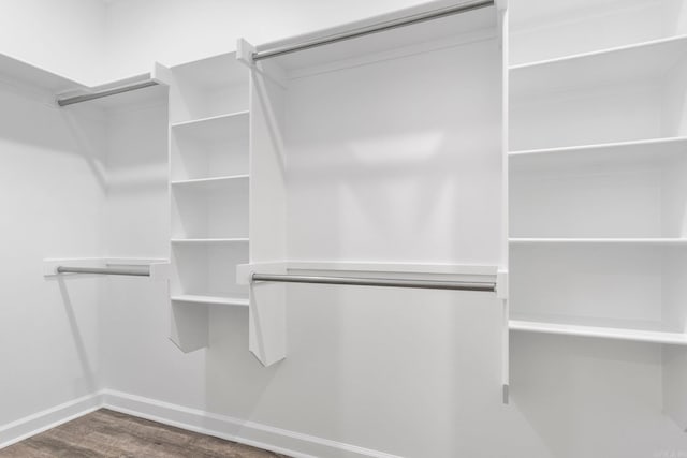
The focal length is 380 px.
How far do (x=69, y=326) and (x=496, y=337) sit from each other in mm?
2662

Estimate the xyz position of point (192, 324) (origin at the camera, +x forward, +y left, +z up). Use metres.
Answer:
(2.21, 0.88, -0.56)

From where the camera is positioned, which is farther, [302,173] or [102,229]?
[102,229]

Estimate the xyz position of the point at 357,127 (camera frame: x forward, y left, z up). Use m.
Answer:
(1.97, -0.08, 0.53)

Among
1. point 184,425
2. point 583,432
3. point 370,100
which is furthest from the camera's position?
point 184,425

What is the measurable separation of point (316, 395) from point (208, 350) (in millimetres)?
760

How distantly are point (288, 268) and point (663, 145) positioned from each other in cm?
169

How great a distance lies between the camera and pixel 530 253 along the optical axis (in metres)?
1.63

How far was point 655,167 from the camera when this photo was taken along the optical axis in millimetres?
1467

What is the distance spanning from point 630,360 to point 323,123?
1751 millimetres

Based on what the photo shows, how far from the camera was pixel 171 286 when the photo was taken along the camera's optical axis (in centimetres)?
208

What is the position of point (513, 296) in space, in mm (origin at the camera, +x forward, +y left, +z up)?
(1646, -742, -295)

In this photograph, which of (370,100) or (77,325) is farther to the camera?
(77,325)

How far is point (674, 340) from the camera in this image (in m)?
1.24

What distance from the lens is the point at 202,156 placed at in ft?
7.55

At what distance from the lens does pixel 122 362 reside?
2.63m

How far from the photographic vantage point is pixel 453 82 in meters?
1.78

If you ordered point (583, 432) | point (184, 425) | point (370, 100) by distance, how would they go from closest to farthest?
point (583, 432) → point (370, 100) → point (184, 425)

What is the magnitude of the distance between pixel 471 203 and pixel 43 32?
2.85 metres

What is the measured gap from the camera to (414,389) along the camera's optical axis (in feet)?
5.98

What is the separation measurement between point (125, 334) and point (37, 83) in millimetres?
1691

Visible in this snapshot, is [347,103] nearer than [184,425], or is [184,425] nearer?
[347,103]

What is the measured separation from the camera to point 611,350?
1.54 meters
